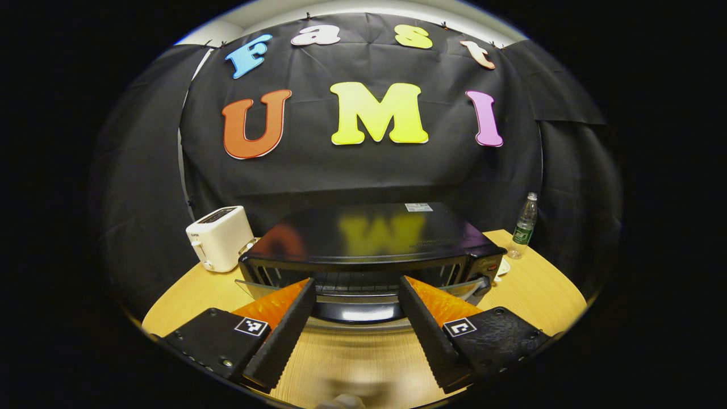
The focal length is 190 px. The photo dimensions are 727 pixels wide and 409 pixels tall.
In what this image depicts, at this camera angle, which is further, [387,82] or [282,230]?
[387,82]

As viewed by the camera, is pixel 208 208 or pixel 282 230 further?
pixel 208 208

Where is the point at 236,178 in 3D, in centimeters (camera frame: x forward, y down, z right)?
(55.1, -12.9, -46.7)

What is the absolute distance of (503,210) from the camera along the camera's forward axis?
25.60 inches

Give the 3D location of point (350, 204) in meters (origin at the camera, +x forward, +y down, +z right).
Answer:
(0.601, -0.015, -0.036)

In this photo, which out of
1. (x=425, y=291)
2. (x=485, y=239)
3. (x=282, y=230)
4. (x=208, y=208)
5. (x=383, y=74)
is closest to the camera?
(x=425, y=291)

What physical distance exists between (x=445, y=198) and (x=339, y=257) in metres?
0.55

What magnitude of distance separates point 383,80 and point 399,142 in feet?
0.95

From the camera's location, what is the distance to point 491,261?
16.5 cm

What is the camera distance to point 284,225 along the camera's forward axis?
279 mm

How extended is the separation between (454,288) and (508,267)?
1.135 ft

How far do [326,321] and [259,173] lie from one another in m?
0.58

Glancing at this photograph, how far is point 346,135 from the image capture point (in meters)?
0.54

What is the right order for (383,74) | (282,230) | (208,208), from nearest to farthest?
(282,230)
(383,74)
(208,208)

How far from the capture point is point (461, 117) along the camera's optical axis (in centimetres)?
53.0

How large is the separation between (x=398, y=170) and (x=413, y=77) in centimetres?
44.1

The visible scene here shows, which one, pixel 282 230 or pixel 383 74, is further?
pixel 383 74

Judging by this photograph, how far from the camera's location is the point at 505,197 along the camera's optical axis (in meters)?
0.63

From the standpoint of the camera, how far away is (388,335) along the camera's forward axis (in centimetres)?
23.3

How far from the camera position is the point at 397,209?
0.33 meters

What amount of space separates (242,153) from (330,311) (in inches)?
25.47

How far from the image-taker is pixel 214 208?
0.59 m

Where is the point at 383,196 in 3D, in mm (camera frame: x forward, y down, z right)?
(599, -45, 74)
